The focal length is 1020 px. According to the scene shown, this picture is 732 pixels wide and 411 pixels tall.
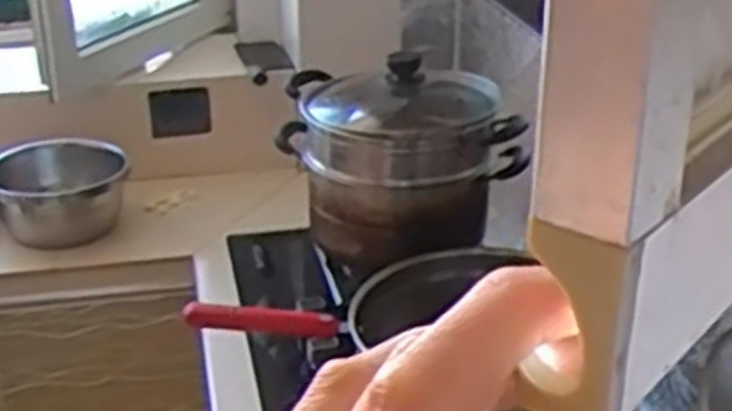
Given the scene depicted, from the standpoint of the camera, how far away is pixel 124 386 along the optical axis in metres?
1.894

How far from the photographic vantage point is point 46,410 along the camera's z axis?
1.882 metres

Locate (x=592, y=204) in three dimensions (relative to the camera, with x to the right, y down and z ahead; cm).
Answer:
(22.2, -0.1, 101.3)

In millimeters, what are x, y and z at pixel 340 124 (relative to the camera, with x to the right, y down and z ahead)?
(-38, -120, 1508)

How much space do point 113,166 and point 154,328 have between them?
0.303 metres

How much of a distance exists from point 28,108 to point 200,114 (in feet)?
1.095

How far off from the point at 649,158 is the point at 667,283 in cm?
3.1

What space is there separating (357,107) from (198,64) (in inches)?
26.73

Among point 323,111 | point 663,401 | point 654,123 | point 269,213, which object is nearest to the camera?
point 654,123

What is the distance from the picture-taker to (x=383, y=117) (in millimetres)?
1496

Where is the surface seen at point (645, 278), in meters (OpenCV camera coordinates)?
(0.046, 0.012, 0.169)

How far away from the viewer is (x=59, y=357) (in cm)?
182.2

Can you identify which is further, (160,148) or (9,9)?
(9,9)

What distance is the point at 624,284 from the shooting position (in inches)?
6.49

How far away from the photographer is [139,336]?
1.833 metres

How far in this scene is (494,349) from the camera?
7.09 inches

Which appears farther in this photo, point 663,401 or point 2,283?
point 2,283

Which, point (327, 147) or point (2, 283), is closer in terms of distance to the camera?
point (327, 147)

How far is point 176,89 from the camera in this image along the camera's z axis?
1.990 meters

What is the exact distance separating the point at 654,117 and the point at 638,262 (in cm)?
2.4

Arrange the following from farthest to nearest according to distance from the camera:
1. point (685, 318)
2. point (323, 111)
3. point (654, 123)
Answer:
point (323, 111), point (685, 318), point (654, 123)

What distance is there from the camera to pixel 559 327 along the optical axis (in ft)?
0.610

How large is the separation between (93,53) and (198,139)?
26.4cm
